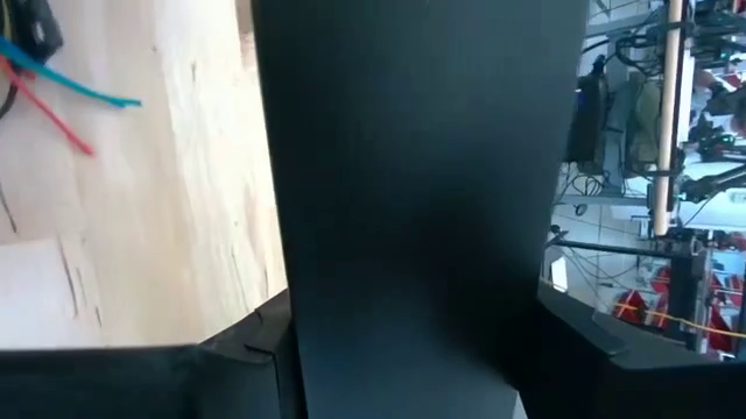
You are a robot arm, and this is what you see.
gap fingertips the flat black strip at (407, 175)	57 millimetres
